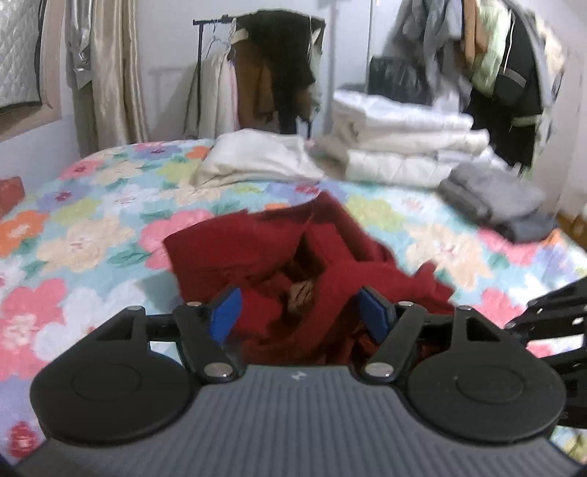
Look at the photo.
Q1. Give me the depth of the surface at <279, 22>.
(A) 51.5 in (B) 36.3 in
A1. B

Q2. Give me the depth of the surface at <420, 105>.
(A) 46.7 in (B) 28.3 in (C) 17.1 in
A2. A

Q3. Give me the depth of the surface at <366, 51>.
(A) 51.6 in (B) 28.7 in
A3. A

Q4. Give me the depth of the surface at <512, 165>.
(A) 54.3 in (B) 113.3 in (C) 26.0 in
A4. A

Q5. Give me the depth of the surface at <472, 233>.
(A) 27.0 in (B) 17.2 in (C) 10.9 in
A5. B

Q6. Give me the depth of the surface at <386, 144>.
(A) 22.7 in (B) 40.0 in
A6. A

